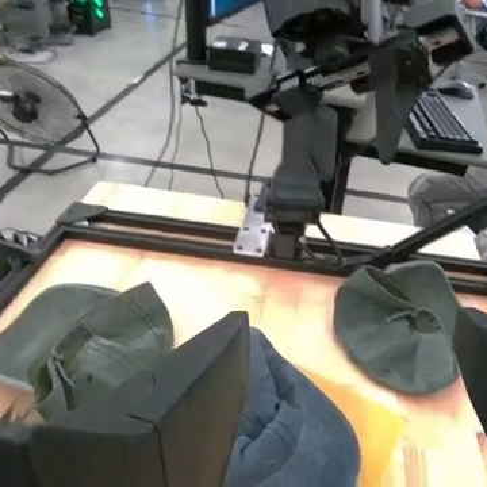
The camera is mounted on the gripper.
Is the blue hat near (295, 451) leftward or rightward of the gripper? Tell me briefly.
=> To center on the blue hat near (295, 451), the arm must translate left.
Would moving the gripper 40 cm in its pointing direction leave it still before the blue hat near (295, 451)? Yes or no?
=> No
